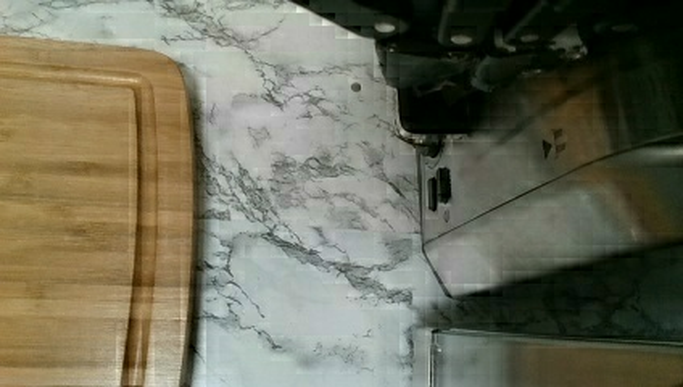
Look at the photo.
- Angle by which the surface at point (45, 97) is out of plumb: 89°
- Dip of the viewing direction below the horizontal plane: 74°
